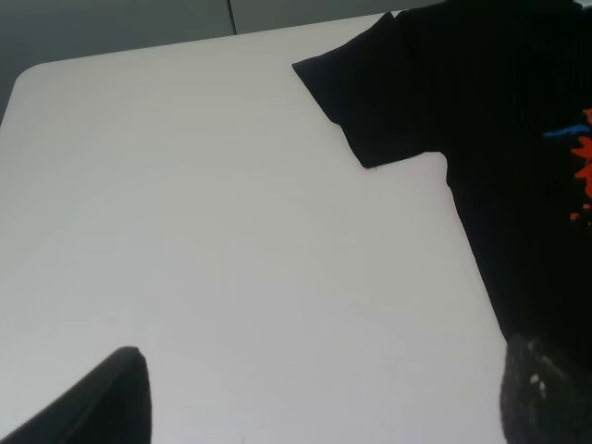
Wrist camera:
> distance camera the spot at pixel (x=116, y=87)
Roughly 0.57 m
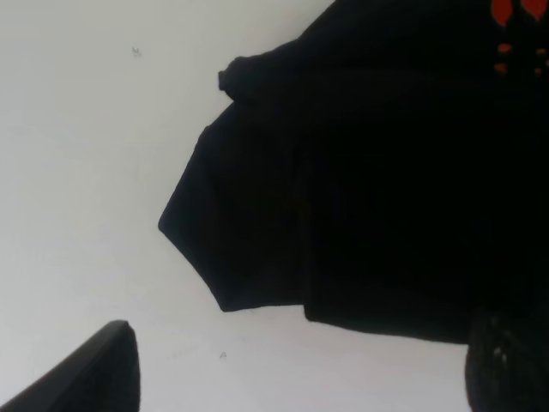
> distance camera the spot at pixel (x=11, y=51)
Roughly 0.19 m
